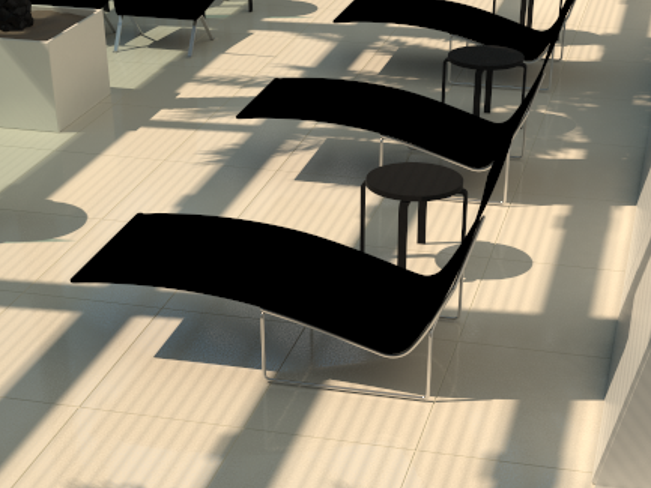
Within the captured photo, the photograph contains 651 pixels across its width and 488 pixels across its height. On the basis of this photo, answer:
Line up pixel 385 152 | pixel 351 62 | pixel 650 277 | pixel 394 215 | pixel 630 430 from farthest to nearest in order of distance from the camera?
pixel 351 62
pixel 385 152
pixel 394 215
pixel 650 277
pixel 630 430

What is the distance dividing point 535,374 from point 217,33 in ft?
22.7

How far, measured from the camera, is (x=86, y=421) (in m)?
6.16

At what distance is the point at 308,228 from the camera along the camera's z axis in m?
8.35

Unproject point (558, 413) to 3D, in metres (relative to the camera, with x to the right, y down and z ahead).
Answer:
(1.11, 0.80, 6.21)

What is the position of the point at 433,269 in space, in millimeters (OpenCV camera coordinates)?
(633, 154, 7778)

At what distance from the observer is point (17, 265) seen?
25.7 ft

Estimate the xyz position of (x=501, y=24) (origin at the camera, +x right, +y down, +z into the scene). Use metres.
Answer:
(1.49, -1.80, 11.62)

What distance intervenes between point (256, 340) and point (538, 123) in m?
4.13

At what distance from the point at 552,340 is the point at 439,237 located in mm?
1479

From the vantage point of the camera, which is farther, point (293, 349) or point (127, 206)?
point (127, 206)

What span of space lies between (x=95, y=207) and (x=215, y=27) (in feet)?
15.0

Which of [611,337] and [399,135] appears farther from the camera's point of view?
[399,135]

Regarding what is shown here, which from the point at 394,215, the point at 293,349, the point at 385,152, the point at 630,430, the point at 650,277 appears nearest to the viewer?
the point at 630,430

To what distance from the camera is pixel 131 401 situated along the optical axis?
6.33 meters

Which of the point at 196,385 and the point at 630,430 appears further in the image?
the point at 196,385

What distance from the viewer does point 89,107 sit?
1056cm

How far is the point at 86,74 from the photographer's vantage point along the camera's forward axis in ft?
34.4

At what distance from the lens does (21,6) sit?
10.3 metres

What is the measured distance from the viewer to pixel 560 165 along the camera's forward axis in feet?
30.9

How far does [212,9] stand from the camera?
13528 mm

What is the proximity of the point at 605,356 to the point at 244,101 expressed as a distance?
483 centimetres

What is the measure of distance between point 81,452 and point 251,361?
115 centimetres
